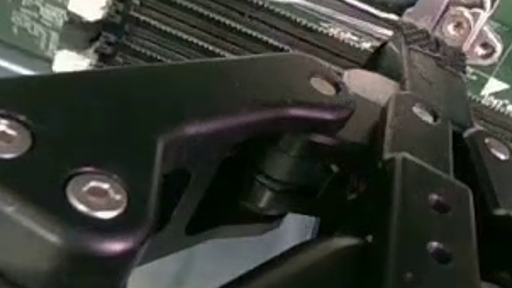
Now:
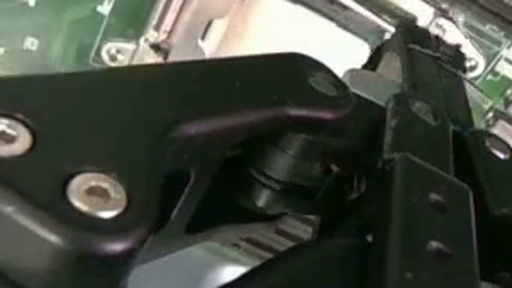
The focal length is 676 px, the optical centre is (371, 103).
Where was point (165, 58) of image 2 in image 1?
out of view
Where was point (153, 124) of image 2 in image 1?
on the gripper
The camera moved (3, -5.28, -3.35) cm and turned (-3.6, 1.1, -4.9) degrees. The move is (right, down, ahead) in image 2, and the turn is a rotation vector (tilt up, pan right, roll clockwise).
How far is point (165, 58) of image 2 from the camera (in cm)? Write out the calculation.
Same point in image 1: out of view, so can't triangulate
Estimated depth ≈ 20.3 cm
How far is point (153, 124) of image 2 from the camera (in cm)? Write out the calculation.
Same point in image 1: it moves with the camera, so can't triangulate
Estimated depth ≈ 8.3 cm
